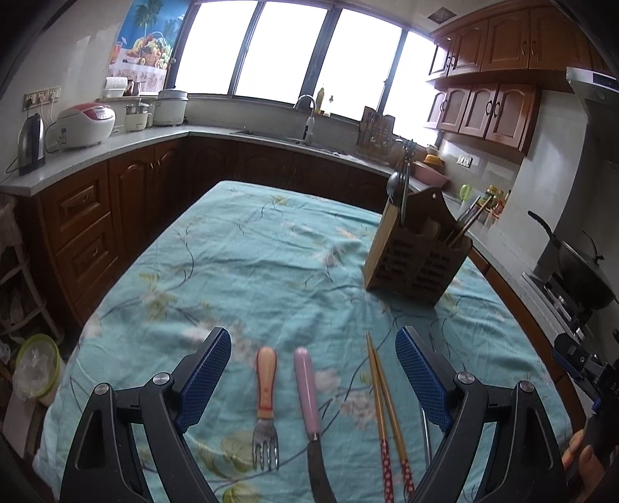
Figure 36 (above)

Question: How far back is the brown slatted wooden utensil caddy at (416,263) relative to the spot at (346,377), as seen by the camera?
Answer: around 12.1 centimetres

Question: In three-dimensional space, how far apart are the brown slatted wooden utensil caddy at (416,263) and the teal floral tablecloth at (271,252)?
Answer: around 24.6 centimetres

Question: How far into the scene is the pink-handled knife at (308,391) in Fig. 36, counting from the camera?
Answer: around 21.9 centimetres

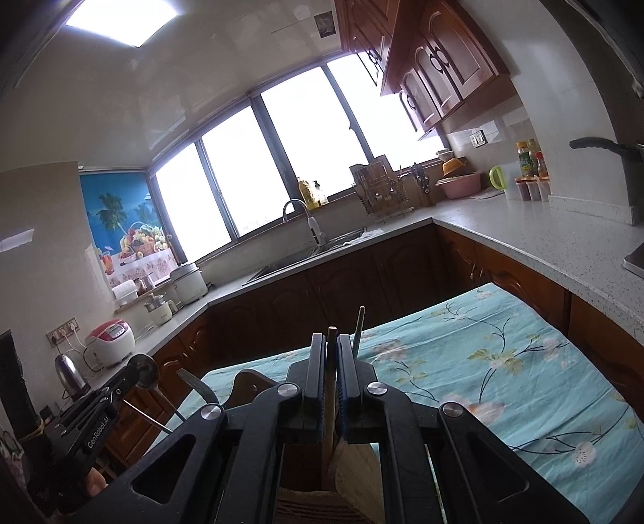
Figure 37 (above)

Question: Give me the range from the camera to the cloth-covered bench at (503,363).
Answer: around 24.7 centimetres

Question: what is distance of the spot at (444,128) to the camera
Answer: around 124.4 centimetres

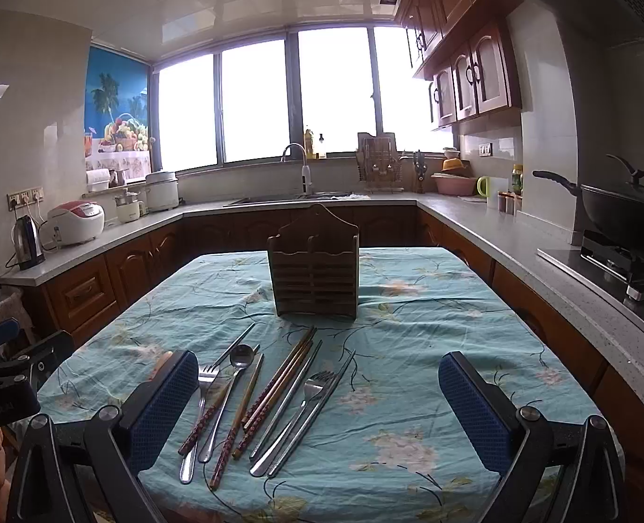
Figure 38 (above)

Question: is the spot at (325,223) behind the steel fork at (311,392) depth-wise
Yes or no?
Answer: yes

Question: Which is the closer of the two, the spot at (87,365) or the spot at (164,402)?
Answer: the spot at (164,402)

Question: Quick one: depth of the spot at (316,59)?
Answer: around 178.0 centimetres

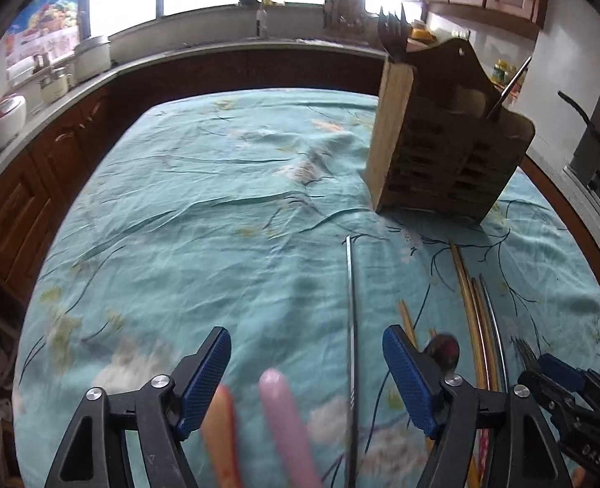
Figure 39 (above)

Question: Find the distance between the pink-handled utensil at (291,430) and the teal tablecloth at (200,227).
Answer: around 17.7 centimetres

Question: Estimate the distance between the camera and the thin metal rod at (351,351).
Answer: around 15.8 centimetres

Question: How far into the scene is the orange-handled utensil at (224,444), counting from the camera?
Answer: around 10.8 centimetres

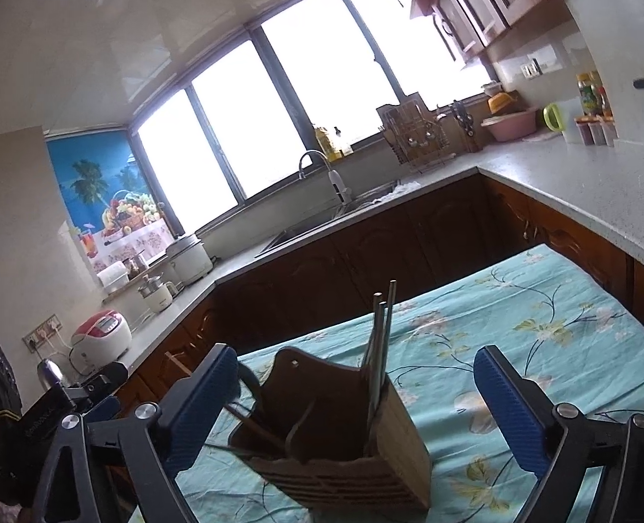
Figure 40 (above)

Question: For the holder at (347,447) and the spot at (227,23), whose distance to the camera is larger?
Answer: the spot at (227,23)

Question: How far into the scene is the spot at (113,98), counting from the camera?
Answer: around 150.4 centimetres

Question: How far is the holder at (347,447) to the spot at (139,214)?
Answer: around 220.4 centimetres

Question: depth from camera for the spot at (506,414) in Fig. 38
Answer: around 6.3 centimetres

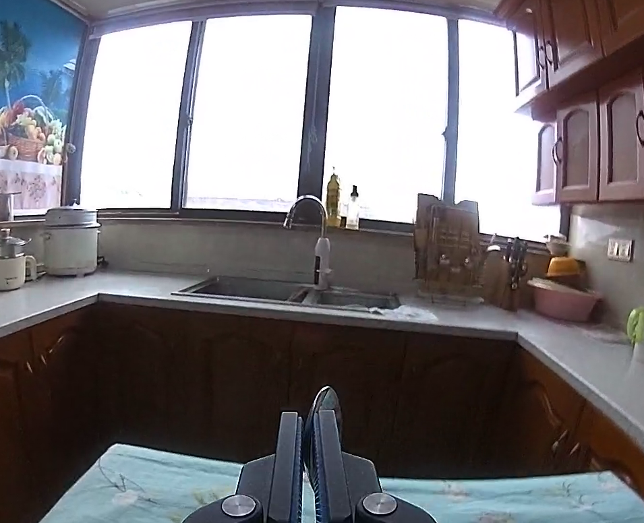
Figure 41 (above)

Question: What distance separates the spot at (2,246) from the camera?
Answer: around 119.6 centimetres

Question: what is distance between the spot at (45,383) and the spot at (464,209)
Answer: around 164.3 centimetres

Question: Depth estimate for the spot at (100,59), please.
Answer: around 198.3 centimetres

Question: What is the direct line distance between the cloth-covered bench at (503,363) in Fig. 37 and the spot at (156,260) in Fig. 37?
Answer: around 224.6 centimetres

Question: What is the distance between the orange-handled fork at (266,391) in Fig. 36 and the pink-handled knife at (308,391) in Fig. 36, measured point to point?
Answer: around 4.3 centimetres

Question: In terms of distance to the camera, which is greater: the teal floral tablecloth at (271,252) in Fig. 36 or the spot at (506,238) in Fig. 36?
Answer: the spot at (506,238) in Fig. 36

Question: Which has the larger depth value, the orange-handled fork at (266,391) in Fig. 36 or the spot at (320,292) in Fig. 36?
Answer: the spot at (320,292) in Fig. 36

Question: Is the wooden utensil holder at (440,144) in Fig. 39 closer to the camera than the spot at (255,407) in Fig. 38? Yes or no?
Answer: yes

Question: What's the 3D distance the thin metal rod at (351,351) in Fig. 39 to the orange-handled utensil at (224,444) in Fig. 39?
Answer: around 10.1 centimetres

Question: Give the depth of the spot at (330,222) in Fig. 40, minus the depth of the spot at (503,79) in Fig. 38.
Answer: 60.3 centimetres

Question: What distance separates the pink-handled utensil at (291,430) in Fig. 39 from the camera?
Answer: around 11.9 centimetres

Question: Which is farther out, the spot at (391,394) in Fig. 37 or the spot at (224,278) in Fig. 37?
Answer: the spot at (224,278) in Fig. 37

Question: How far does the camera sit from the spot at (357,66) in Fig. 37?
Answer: around 137.7 centimetres

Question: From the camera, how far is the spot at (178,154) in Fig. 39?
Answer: around 29.7 centimetres

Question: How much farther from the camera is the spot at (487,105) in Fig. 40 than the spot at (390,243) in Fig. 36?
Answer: 93.5 centimetres

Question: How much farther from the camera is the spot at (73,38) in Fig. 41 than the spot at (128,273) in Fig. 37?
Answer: 37.3 centimetres

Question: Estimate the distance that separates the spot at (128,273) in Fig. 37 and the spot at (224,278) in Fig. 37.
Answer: around 81.4 centimetres

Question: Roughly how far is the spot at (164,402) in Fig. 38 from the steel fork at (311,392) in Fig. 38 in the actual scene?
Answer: around 24.5 centimetres

